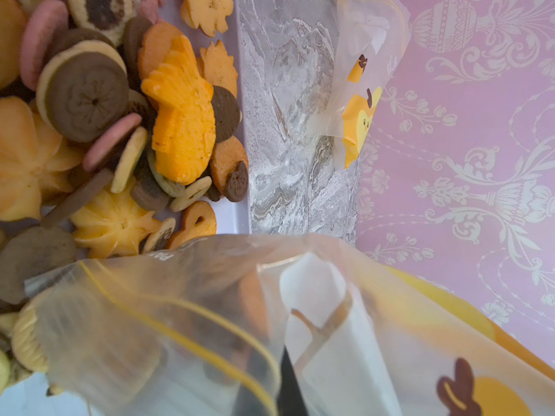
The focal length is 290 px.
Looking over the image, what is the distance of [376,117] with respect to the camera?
1.994 ft

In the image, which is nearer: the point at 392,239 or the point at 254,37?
the point at 254,37

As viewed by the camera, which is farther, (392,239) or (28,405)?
(392,239)

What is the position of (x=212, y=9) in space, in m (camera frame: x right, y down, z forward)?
(-0.039, -0.111, 0.166)

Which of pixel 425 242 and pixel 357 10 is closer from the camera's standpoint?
pixel 357 10

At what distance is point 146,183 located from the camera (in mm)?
137

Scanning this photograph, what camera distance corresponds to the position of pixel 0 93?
9.8 centimetres

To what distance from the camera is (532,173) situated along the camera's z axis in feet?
1.682

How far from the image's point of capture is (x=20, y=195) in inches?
3.89

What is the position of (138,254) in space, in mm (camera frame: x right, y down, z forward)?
(-70, 22, 146)

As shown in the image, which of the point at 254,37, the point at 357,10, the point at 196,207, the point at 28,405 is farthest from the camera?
the point at 357,10

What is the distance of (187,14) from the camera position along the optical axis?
0.508ft

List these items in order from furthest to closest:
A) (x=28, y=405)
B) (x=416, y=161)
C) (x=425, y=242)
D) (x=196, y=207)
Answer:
(x=425, y=242)
(x=416, y=161)
(x=196, y=207)
(x=28, y=405)

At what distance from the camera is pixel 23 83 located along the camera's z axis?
100mm

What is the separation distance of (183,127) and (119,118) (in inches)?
0.99

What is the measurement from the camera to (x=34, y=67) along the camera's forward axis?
0.090 meters

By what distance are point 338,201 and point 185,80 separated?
0.399 metres

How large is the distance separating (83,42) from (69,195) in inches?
2.12

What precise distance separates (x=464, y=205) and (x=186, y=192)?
0.587m

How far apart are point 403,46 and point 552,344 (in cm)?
59.3

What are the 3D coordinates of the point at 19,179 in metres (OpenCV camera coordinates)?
(-0.088, -0.009, 0.096)

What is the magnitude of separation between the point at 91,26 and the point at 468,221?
25.98 inches

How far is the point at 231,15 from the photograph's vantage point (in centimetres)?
18.7
